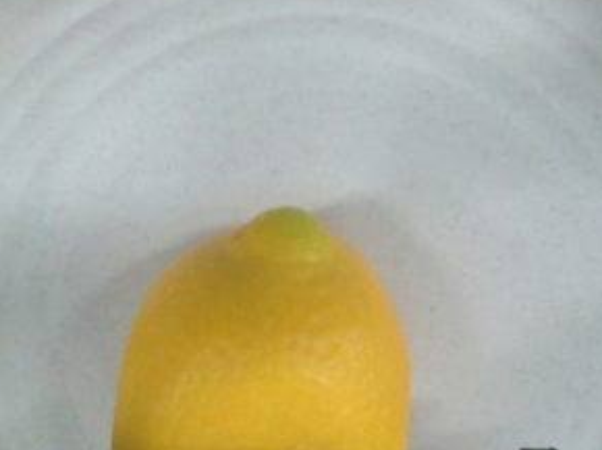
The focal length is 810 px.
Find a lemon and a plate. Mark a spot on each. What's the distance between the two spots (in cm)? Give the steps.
Lemon: at (262, 430), depth ~ 14.9 cm
Plate: at (561, 173), depth ~ 17.6 cm
Difference across the image ~ 7.9 cm
Depth difference = 17.6 - 14.9 = 2.7 cm
Distance = sqrt(difference across the image**2 + depth difference**2) = sqrt(7.9**2 + 2.7**2) = 8.3 cm
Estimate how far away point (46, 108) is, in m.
0.174
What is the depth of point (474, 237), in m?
0.184
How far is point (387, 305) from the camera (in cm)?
17.2
